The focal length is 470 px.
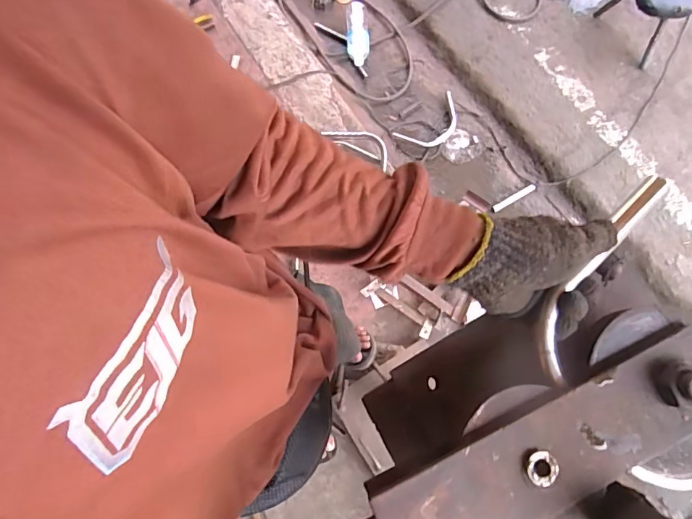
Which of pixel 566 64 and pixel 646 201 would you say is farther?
pixel 566 64

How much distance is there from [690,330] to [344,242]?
28.0 cm

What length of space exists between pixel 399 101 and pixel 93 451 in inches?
65.88

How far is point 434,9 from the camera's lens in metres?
1.755

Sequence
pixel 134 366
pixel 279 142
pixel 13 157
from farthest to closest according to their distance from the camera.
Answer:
1. pixel 279 142
2. pixel 134 366
3. pixel 13 157

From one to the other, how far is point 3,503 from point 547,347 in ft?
1.110

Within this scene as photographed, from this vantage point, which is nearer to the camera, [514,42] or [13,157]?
[13,157]

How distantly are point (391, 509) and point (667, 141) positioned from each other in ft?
5.437

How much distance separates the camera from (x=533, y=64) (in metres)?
1.655

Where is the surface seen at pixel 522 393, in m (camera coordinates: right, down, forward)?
(0.134, 0.101, 0.345)

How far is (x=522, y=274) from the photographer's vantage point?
0.340 metres

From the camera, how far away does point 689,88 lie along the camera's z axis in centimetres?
153.0

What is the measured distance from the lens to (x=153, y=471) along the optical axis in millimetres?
220

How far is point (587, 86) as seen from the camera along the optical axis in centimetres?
158.9

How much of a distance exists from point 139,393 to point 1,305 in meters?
0.071

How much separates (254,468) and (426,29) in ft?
5.731

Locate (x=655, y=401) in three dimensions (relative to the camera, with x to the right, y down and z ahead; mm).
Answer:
(232, 106, 336)

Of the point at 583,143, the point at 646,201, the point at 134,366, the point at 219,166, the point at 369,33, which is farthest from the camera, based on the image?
the point at 369,33

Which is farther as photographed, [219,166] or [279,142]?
[279,142]

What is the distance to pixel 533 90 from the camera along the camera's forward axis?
5.374ft

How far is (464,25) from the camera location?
1.716m

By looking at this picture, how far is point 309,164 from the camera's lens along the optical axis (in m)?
0.328

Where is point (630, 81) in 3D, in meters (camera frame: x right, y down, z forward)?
(0.994, -0.621, 1.569)
